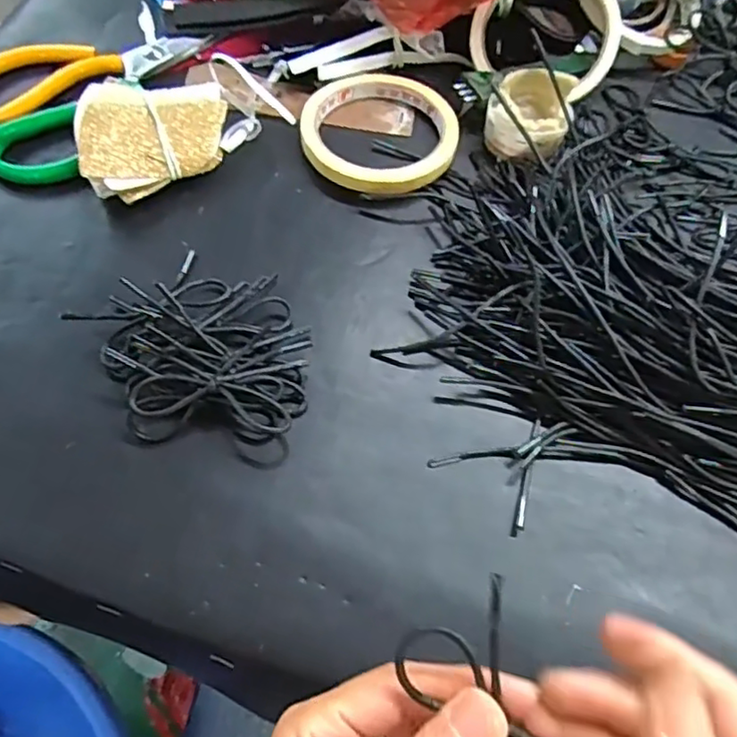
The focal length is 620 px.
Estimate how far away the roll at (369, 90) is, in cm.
37.7
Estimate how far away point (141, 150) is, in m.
0.348
